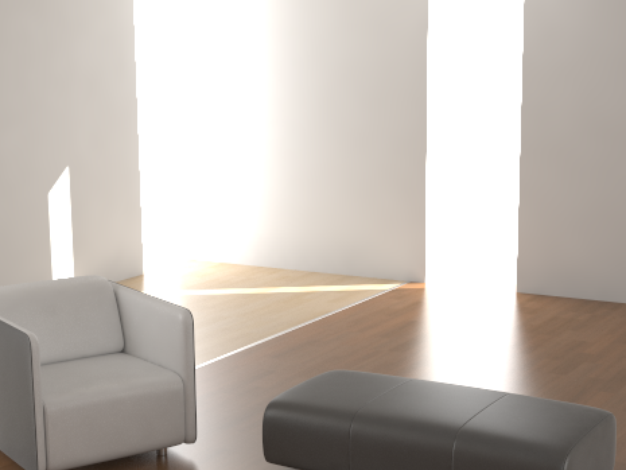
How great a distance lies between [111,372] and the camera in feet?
17.0

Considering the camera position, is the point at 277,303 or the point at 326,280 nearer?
the point at 277,303

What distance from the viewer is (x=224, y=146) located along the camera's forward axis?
9666mm

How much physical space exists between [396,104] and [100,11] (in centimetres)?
227

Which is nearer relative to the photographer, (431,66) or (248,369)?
(248,369)

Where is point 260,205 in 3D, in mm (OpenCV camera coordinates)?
(-423, -236, 9574)

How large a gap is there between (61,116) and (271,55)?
71.0 inches

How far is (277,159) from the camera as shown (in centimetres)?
943

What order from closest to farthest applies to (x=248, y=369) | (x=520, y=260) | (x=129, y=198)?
(x=248, y=369), (x=520, y=260), (x=129, y=198)

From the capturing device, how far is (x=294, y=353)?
6953mm

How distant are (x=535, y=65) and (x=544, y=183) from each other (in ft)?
2.65

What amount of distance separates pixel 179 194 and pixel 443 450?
5792 millimetres

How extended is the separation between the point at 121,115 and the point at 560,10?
3.26 m

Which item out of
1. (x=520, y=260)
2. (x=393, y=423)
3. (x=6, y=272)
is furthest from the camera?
(x=520, y=260)

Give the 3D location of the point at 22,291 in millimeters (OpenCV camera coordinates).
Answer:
(-1328, 257, 5371)

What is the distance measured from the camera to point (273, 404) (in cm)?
493

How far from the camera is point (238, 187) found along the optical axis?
380 inches

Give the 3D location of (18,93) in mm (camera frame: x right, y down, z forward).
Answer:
(-2003, -962, 8034)

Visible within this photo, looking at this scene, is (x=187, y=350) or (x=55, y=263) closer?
(x=187, y=350)

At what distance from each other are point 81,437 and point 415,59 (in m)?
4.71

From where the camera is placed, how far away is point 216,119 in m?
9.67

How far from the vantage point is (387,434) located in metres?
4.64

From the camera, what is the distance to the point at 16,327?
15.8ft
